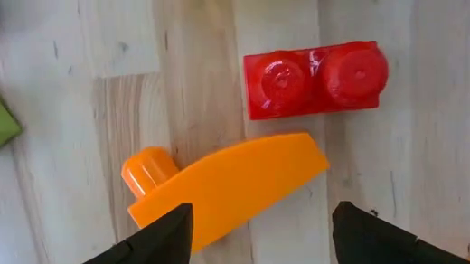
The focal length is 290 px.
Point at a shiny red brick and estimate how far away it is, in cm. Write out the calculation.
Position in the image: (314, 79)
Opposite edges: (245, 87), (388, 72)
Span in pixels = √((388 − 245)² + (87 − 72)²) = 144 px
True span ≈ 6.1 cm
Depth = focal length × true span ÷ span in pixels = 290 × 6.1 ÷ 144 = 12.3 cm
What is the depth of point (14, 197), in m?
0.18
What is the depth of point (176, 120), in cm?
16.7
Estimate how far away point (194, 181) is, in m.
0.14
